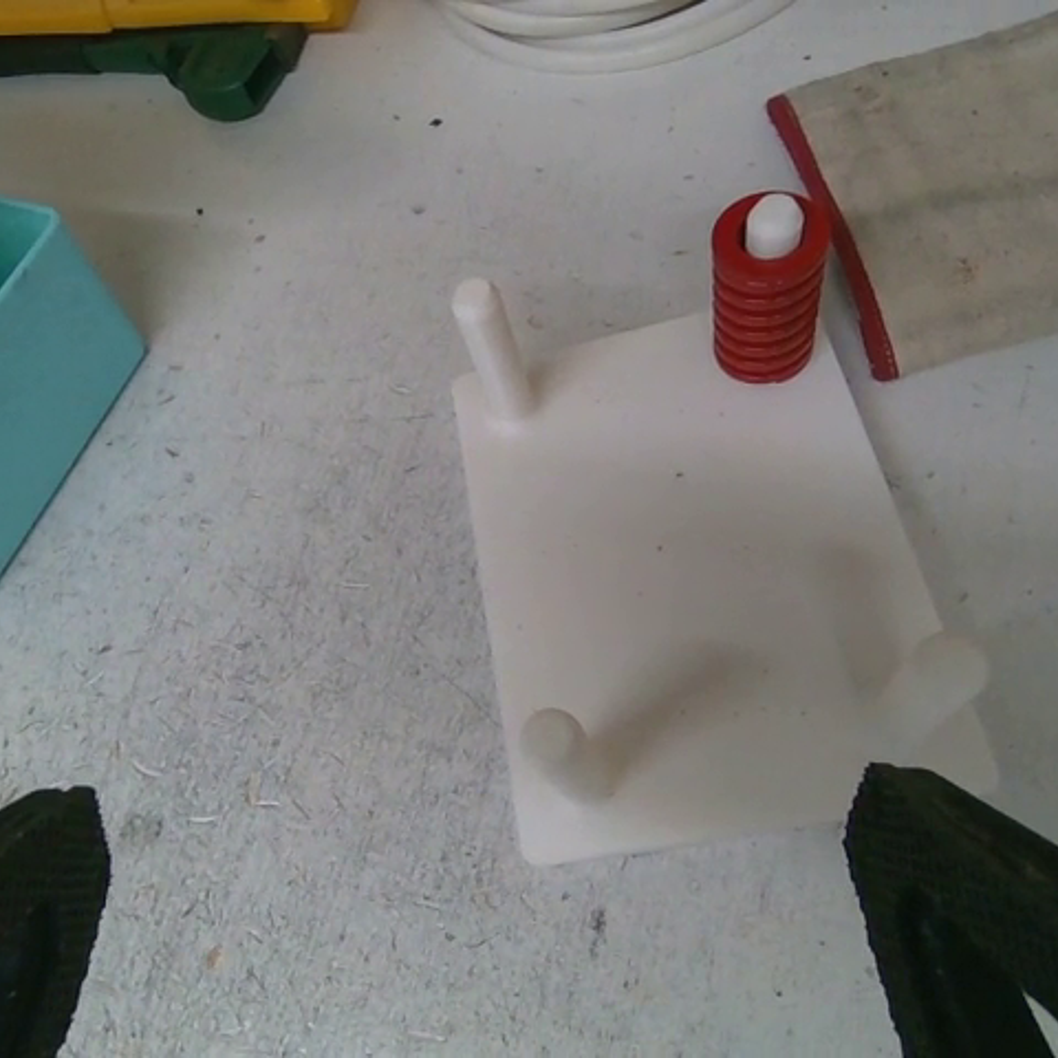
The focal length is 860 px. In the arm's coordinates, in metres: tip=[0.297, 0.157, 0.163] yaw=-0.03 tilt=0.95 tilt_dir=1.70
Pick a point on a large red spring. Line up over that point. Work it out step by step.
Large red spring: at (763, 298)
Spot straight below the gripper: (587, 899)
Offset right in the image ≈ 0.062 m
Offset up in the image ≈ 0.144 m
Image right, in the arm's axes = (cos(yaw), sin(yaw)) = (cos(-0.03), sin(-0.03)) = (1.000, -0.030)
Image up, in the arm's axes = (-sin(yaw), cos(yaw)) = (0.030, 1.000)
Move = offset right · image right + offset up · image up = 0.062 · (1.000, -0.030) + 0.144 · (0.030, 1.000) = (0.066, 0.142) m
Target = tip + move = (0.297, 0.157) + (0.066, 0.142) = (0.363, 0.299) m
Distance to move = √(0.066² + 0.142²) = 0.157 m
Lined up before moving (within 0.02 m)? 0.157 ≥ 0.02, so no
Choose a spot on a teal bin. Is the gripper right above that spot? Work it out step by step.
Teal bin: at (20, 353)
Spot straight below the gripper: (587, 899)
Offset right in the image ≈ -0.185 m
Offset up in the image ≈ 0.177 m
Image right, in the arm's axes = (cos(yaw), sin(yaw)) = (cos(-0.03), sin(-0.03)) = (1.000, -0.030)
Image up, in the arm's axes = (-sin(yaw), cos(yaw)) = (0.030, 1.000)
Move = offset right · image right + offset up · image up = -0.185 · (1.000, -0.030) + 0.177 · (0.030, 1.000) = (-0.180, 0.183) m
Target = tip + move = (0.297, 0.157) + (-0.180, 0.183) = (0.117, 0.340) m
Distance to move = √((-0.180)² + 0.183²) = 0.257 m
Lined up (within 0.02 m)? 0.257 ≥ 0.02, so no
